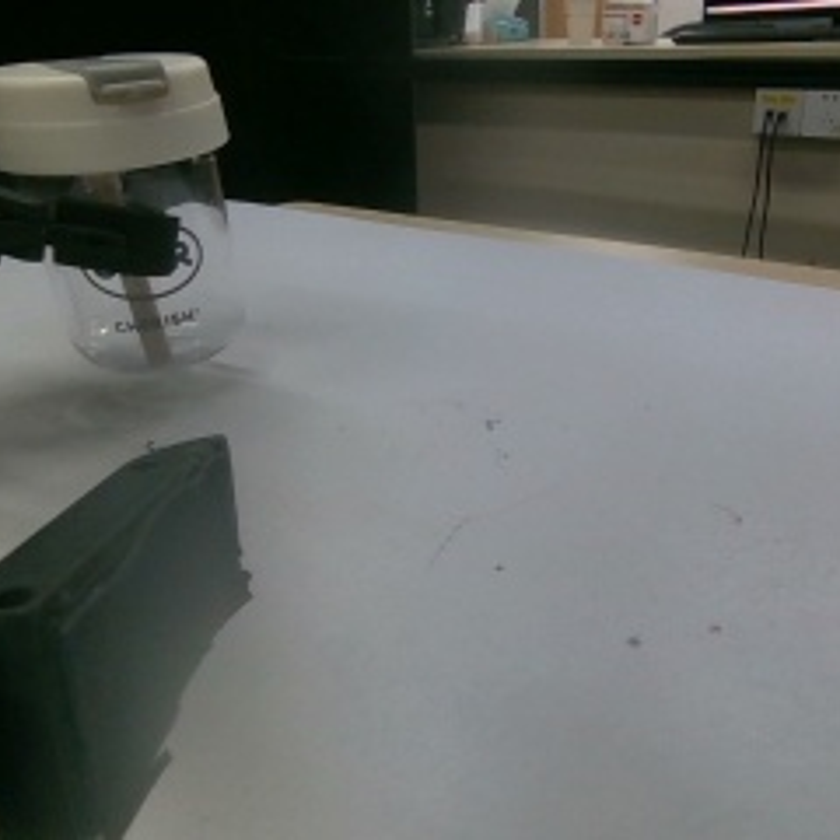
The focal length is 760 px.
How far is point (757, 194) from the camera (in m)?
1.45
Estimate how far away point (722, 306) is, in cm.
40.9
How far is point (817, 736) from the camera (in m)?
0.17
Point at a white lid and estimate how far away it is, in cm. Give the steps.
Location: (113, 113)
Edge pixels: (95, 61), (105, 169)
Apparent size = sqrt((105 - 95)^2 + (169 - 61)^2) = 108 px
Real size: about 3.4 cm
Distance = focal length * real size / apparent size = 760 * 3.4 / 108 = 23.9 cm
